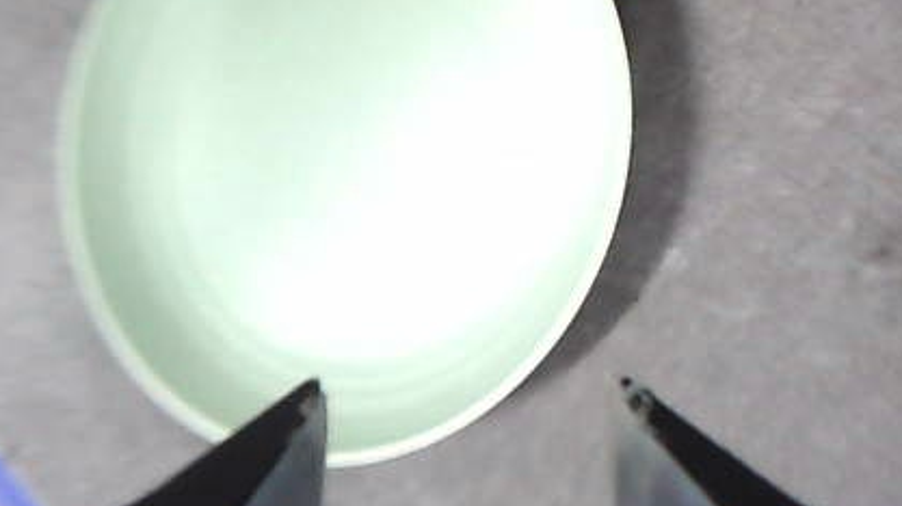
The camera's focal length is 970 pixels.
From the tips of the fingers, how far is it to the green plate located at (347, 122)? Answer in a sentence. The Euclidean distance from the gripper fingertips to the green plate located at (347, 122) is 0.203 m.
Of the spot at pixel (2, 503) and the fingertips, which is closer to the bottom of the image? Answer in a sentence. The spot at pixel (2, 503) is closer to the bottom edge than the fingertips.
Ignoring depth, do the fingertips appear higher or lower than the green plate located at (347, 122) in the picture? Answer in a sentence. In the picture, the fingertips appear lower than the green plate located at (347, 122).
